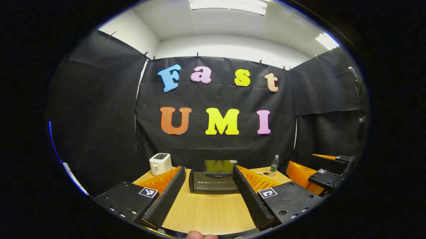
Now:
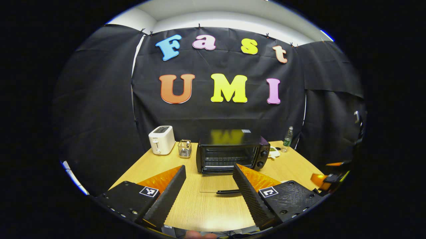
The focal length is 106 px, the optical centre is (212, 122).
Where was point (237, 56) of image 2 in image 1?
[231, 89]
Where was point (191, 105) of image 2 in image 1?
[188, 136]
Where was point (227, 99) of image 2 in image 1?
[220, 132]
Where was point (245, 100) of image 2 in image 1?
[237, 132]
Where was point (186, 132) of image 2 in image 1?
[182, 161]
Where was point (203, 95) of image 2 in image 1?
[199, 128]
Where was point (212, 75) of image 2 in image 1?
[207, 110]
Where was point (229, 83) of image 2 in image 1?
[223, 117]
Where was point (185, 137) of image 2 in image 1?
[181, 164]
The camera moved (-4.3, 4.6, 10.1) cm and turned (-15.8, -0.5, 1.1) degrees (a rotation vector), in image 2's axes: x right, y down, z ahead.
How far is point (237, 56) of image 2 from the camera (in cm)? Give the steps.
Match in image 1: (231, 89)
Lens distortion: too large to triangulate
Depth by eye ~ 75.0 cm
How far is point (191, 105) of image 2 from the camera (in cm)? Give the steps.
Match in image 1: (188, 136)
Lens distortion: small
Without the rotation = (188, 136) rotated by (15.8, 0.5, -1.1) degrees = (189, 107)
Shift in x = 189 - 191 = -2 px, too small to triangulate
Depth by eye ~ 83.0 cm
